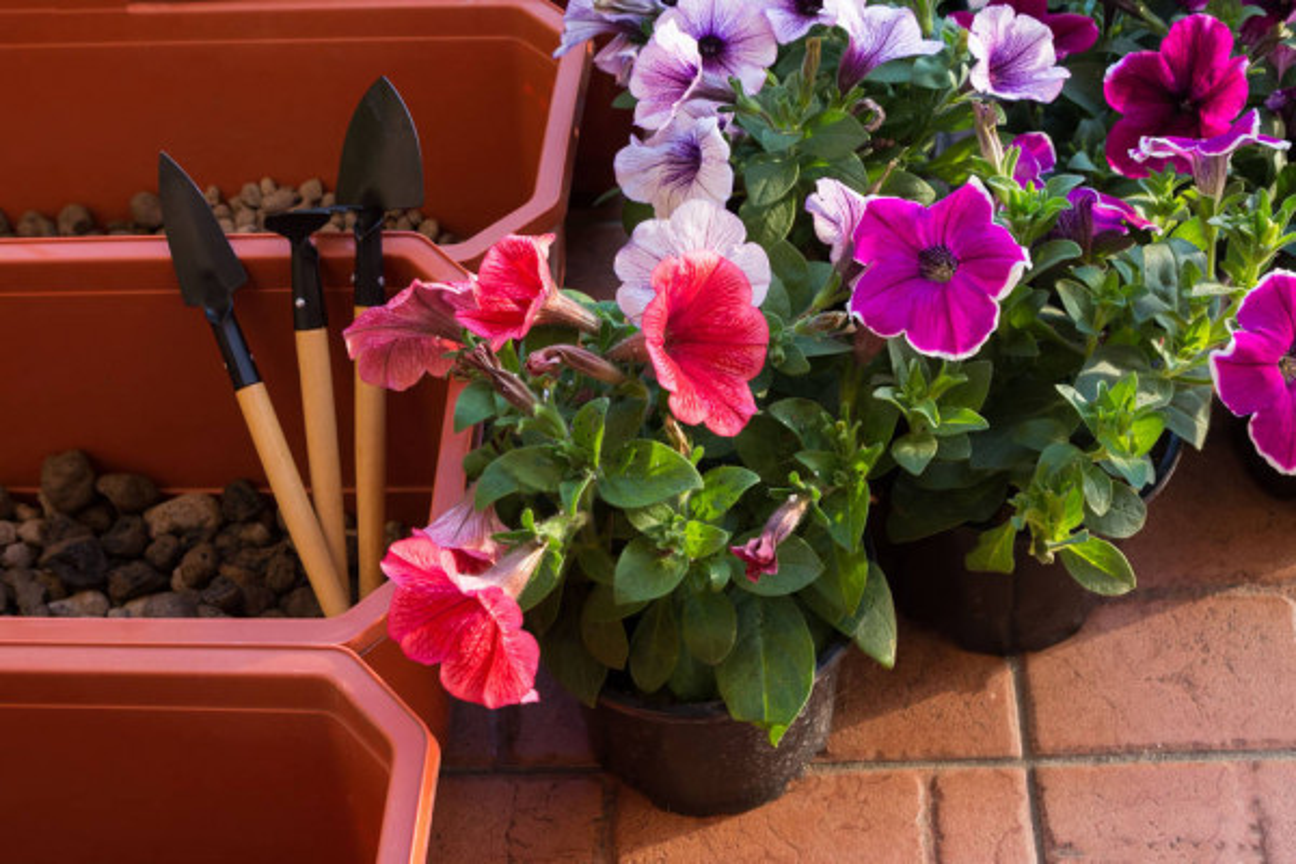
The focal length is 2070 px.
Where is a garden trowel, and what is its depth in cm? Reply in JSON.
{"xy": [372, 195], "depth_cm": 92.2}
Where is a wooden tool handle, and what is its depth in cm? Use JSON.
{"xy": [370, 480], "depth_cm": 91.0}
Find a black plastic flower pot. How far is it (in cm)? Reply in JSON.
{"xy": [996, 595], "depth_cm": 95.7}
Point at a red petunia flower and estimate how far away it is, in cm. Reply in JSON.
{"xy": [705, 340], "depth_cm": 73.9}
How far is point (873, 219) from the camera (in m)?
0.79
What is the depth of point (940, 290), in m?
0.78
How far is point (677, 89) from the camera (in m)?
0.84
